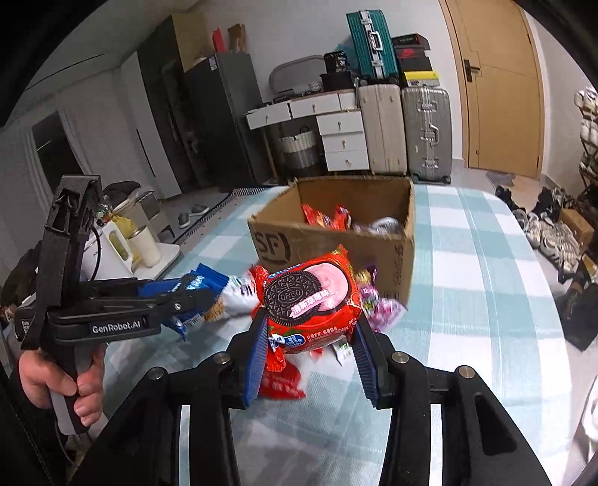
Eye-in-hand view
Prompt: whether the spot at pixel x=188, y=172 is farther from the viewer than the spot at pixel x=262, y=64
Response: Yes.

Prompt: Give a pixel on a red strawberry Oreo packet, and its distance along the optical axis in centimeters.
Response: x=310, y=302, 11 centimetres

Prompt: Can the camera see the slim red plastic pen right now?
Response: No.

Prompt: Would you say the spot at pixel x=255, y=183 is behind the spot at pixel x=434, y=336, depth-wise, from the camera's view?
Response: Yes.

